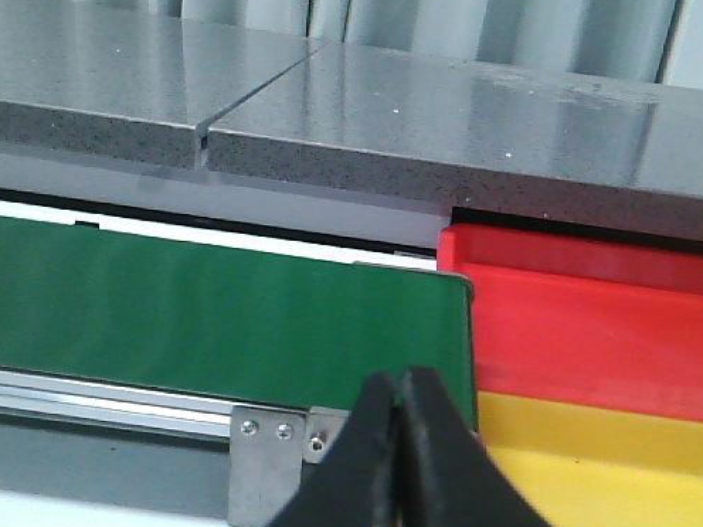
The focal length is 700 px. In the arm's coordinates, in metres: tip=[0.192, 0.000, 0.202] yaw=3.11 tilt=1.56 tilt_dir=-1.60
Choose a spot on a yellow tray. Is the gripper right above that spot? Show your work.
Yellow tray: pixel (658, 507)
Where the gripper would land: below the picture
Error right in the picture ~ 0.148 m
Error up in the picture ~ 0.200 m
Picture right, in the arm's axes = (cos(yaw), sin(yaw)) = (cos(3.11), sin(3.11)) = (-1.000, 0.032)
Picture up, in the arm's axes = (-sin(yaw), cos(yaw)) = (-0.032, -1.000)
Move = error right * picture right + error up * picture up = 0.148 * (-1.000, 0.032) + 0.200 * (-0.032, -1.000) = (-0.154, -0.195) m
New position = tip + move = (0.192, 0.000) + (-0.154, -0.195) = (0.038, -0.195) m
Length of the move = sqrt((-0.154)**2 + (-0.195)**2) = 0.248 m
Lined up (within 0.02 m)? 0.248 >= 0.02, so no
